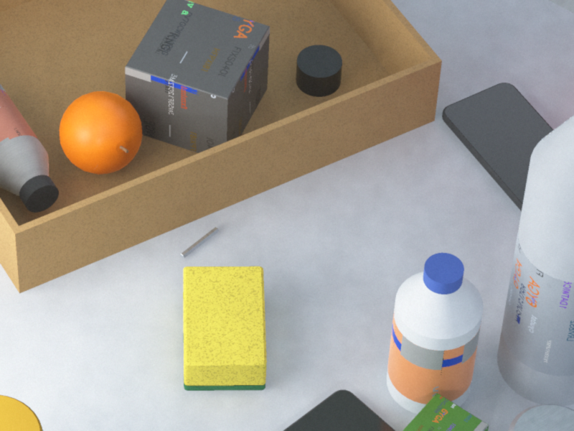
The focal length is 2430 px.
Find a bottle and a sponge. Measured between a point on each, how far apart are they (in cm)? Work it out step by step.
Bottle: at (434, 335), depth ≈ 183.1 cm
Sponge: at (224, 328), depth ≈ 191.0 cm
Gap in the image plane ≈ 16.1 cm
Depth gap = 191.0 − 183.1 = 7.9 cm
Total distance = √(gap in the image plane² + depth gap²) = √(16.1² + 7.9²) = 17.9 cm
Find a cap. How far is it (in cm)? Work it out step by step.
Position in the image: (318, 70)
Opposite edges: (317, 96), (320, 45)
Apparent size = √((320 − 317)² + (96 − 45)²) = 51 px
Physical size ≈ 4.6 cm
Depth = focal length × physical size ÷ apparent size = 2430 × 4.6 ÷ 51 = 219.2 cm
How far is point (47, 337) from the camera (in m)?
1.94
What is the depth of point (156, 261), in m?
2.00
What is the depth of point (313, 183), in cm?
205.9
